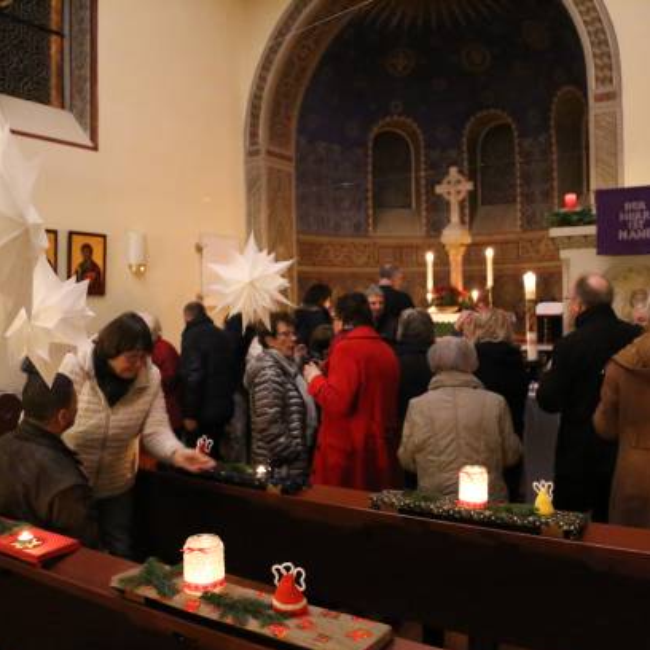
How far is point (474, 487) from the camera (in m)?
2.674
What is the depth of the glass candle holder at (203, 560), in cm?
202.5
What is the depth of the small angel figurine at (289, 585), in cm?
185.9
